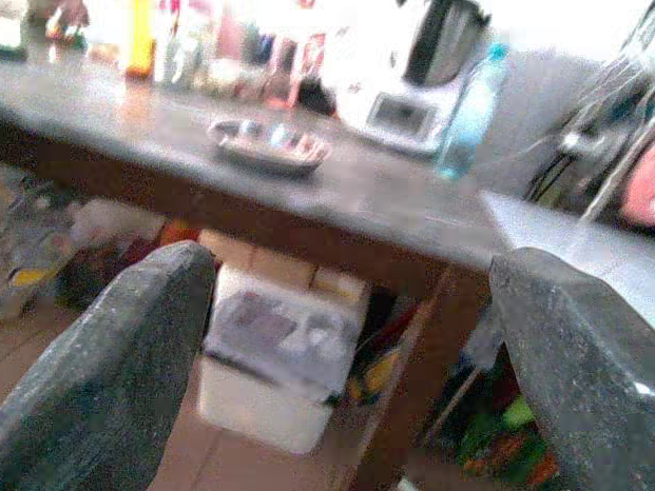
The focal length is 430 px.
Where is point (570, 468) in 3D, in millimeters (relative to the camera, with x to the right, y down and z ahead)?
(41, 38, 72)

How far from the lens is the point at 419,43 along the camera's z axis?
824 mm

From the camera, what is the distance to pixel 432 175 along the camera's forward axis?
76.4 cm

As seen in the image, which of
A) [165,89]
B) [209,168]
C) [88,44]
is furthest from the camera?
[88,44]

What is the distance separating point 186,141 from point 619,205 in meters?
0.741

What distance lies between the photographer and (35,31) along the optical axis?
99.2cm

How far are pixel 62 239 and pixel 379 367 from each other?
0.891 m

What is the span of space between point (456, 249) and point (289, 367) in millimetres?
545

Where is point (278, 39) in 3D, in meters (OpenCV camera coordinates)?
(-0.107, -0.454, 0.926)

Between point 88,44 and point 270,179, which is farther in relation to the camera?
point 88,44

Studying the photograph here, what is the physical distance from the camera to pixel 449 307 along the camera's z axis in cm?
53.1

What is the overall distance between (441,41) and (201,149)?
0.545 m

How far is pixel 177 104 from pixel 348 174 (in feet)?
1.118

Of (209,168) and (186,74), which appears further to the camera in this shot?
(186,74)

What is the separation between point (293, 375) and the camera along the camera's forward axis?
35.17 inches

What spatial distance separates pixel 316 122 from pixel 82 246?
739 mm

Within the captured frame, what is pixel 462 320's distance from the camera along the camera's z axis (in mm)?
537

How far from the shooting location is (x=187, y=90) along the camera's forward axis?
85.4cm

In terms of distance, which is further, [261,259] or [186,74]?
[261,259]

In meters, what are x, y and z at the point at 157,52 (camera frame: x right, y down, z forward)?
(-0.327, -0.373, 0.808)

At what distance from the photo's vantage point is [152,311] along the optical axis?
0.068m

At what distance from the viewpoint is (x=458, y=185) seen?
0.751 m

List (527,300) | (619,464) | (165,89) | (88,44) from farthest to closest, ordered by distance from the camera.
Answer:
(88,44)
(165,89)
(527,300)
(619,464)
